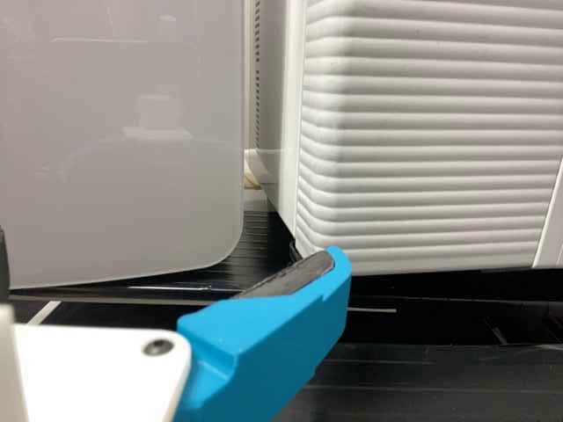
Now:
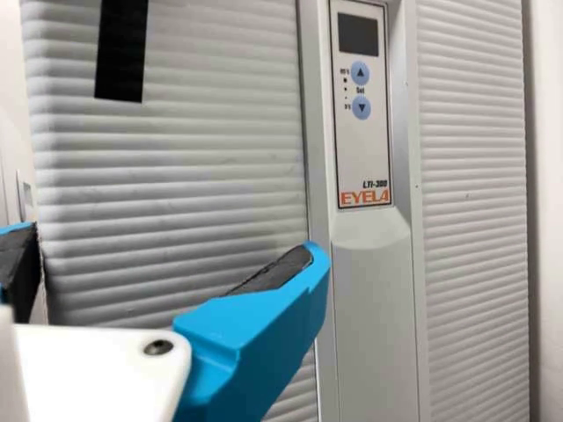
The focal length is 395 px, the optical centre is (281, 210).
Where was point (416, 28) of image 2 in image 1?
out of view
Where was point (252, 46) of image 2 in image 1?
out of view
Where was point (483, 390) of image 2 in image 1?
out of view
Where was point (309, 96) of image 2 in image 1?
out of view
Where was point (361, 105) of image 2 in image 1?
out of view
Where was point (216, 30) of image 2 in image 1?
out of view
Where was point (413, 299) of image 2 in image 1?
out of view
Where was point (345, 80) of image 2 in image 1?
out of view
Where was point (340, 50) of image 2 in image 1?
out of view
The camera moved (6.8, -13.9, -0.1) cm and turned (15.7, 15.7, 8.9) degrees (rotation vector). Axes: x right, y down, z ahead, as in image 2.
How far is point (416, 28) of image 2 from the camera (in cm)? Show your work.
Match in image 1: out of view, so can't triangulate
Depth ~ 23.7 cm
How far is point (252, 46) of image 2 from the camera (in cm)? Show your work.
Match in image 1: out of view, so can't triangulate
Depth ~ 19.4 cm
